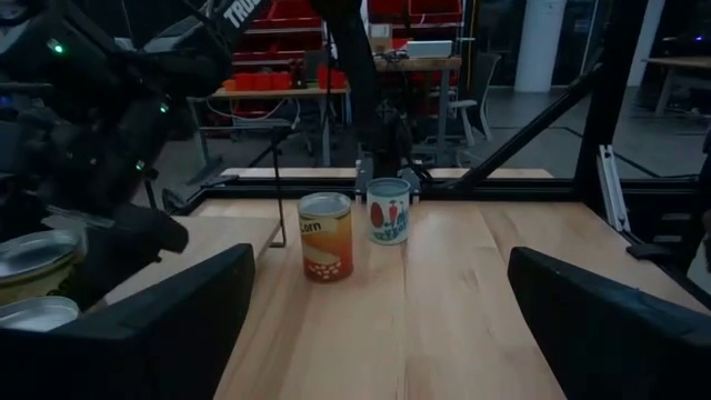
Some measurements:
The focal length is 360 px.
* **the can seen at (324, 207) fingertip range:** 13.3 inches
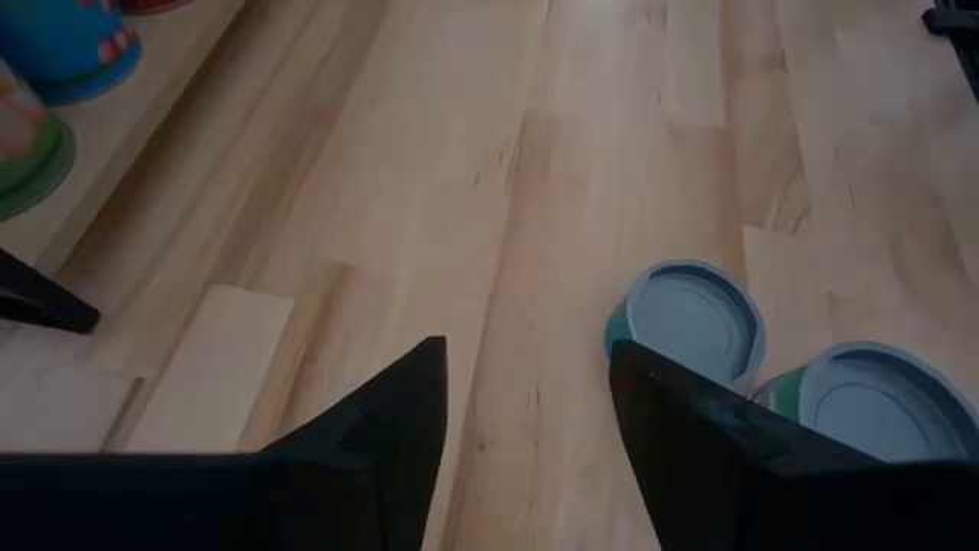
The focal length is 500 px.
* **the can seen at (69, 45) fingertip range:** 9.9 inches
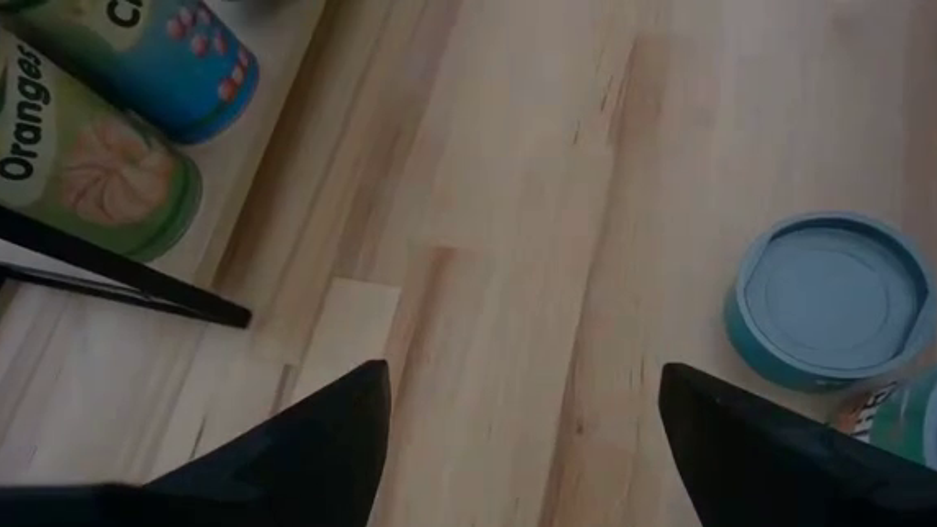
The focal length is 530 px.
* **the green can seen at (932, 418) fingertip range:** 4.1 inches
